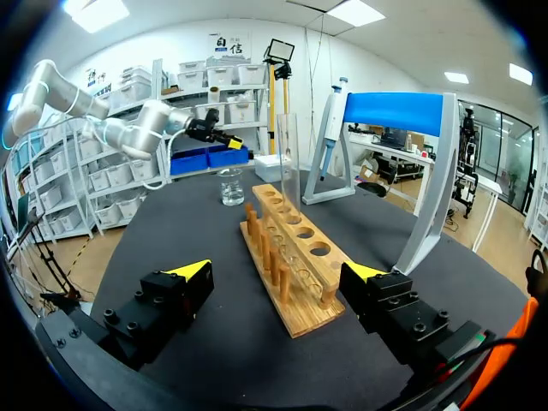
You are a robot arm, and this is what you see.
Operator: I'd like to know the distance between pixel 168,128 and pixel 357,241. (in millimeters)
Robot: 613 millimeters
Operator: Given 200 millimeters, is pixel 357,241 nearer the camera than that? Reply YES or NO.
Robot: NO
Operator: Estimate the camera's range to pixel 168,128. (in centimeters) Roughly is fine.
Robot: 48 centimeters
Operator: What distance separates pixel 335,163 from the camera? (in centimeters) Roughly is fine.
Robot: 287 centimeters
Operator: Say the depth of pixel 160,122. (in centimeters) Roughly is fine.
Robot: 41 centimeters
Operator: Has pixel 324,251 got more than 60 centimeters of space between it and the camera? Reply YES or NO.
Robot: NO
